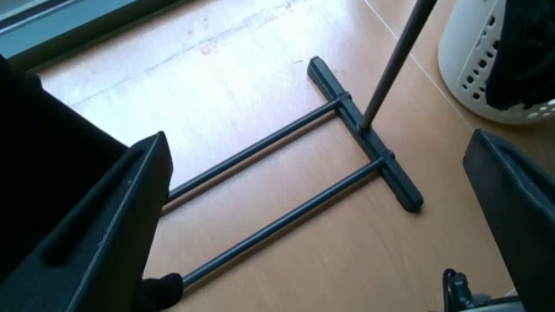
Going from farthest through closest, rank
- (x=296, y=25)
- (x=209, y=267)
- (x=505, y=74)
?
(x=296, y=25) → (x=209, y=267) → (x=505, y=74)

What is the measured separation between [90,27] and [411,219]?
0.812 m

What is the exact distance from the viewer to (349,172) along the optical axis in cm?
83.5

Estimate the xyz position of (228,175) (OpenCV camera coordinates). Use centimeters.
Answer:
(-10.0, 4.0, 83.8)

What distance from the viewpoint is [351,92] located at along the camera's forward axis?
35.64 inches

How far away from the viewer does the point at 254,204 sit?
2.673 ft

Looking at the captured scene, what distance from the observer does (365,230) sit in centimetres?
79.5

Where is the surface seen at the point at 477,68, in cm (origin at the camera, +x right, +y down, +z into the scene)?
(39.0, -17.2, 77.4)

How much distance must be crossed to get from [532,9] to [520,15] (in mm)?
26

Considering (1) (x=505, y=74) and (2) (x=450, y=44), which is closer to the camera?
(1) (x=505, y=74)

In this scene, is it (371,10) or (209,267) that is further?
(371,10)

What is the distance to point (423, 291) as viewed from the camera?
754mm

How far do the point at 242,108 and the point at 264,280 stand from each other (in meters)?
0.368

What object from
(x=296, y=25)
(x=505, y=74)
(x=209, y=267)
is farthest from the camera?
(x=296, y=25)

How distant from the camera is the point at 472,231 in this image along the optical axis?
2.607 feet

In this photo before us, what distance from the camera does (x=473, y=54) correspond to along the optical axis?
75.7cm

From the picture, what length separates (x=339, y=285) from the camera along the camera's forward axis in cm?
75.8

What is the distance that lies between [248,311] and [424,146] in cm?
49.5

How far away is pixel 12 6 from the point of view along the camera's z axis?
2.884 ft

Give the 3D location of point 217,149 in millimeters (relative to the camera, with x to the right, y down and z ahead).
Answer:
(-126, -14, 858)

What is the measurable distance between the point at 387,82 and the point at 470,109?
0.352m

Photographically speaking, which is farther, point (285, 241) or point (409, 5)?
point (409, 5)

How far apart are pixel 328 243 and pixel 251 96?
0.362m
